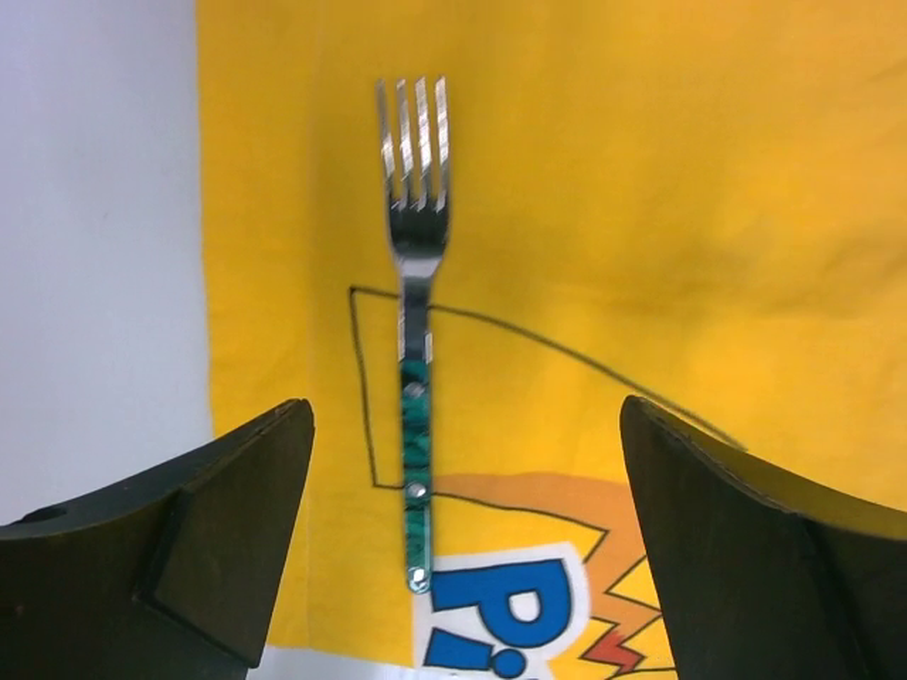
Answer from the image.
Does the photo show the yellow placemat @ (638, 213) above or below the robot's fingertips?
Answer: above
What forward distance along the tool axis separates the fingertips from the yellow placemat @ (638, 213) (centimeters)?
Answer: 8.3
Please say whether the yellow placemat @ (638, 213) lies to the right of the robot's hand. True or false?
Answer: true
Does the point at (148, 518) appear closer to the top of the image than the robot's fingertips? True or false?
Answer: false
